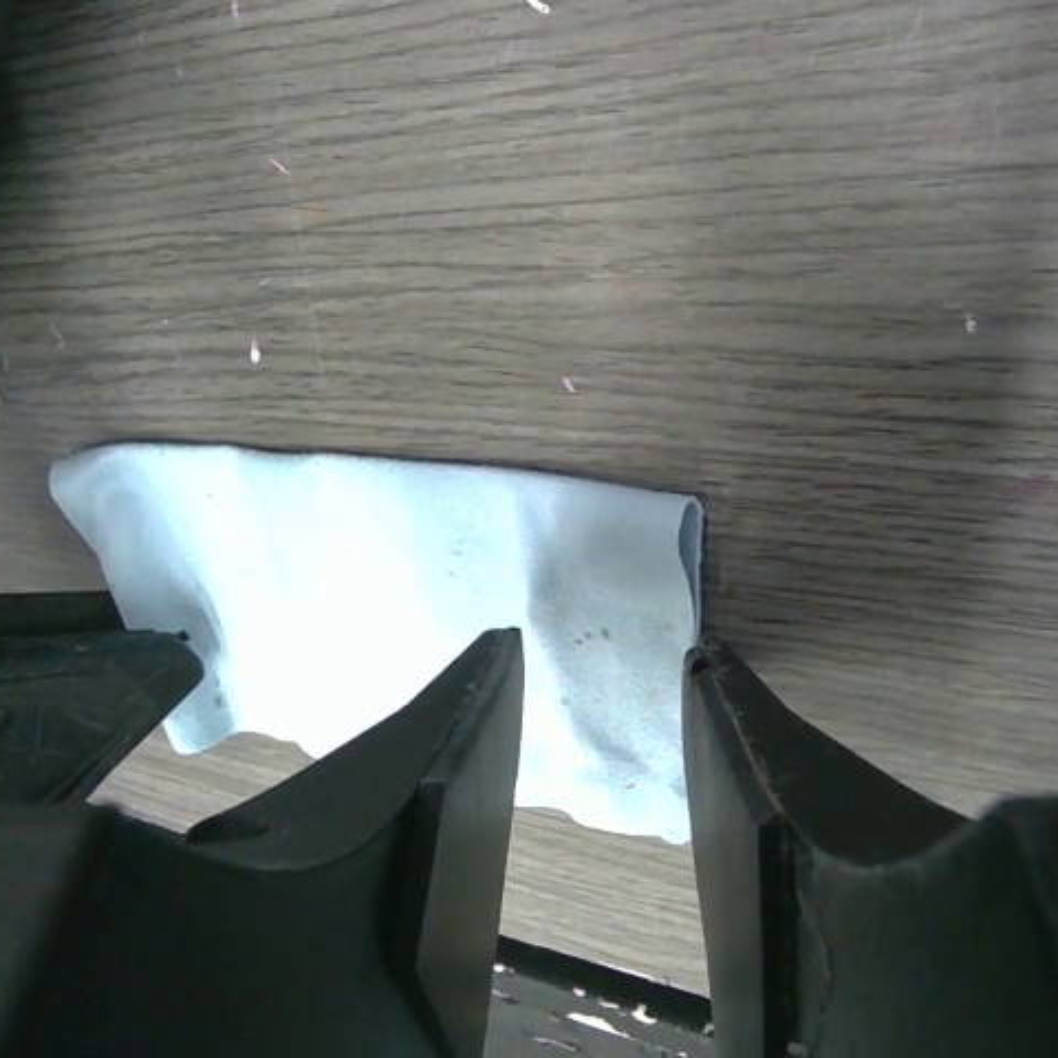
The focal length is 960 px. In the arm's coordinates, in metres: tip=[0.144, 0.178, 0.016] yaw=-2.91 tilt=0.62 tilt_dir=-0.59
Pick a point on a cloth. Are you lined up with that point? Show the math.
Cloth: pixel (331, 567)
Where the gripper would land if lowered vertically: (614, 636)
Offset right in the image ≈ -0.057 m
Offset up in the image ≈ 0.000 m
Image right, in the arm's axes = (cos(yaw), sin(yaw)) = (cos(-2.91), sin(-2.91)) = (-0.973, -0.230)
Image up, in the arm's axes = (-sin(yaw), cos(yaw)) = (0.230, -0.973)
Move = offset right × image right + offset up × image up = -0.057 × (-0.973, -0.230) + 0.000 × (0.230, -0.973) = (0.055, 0.013) m
New position = tip + move = (0.144, 0.178) + (0.055, 0.013) = (0.199, 0.191) m
Distance to move = √(0.055² + 0.013²) = 0.057 m
Lined up (within 0.02 m)? 0.057 ≥ 0.02, so no
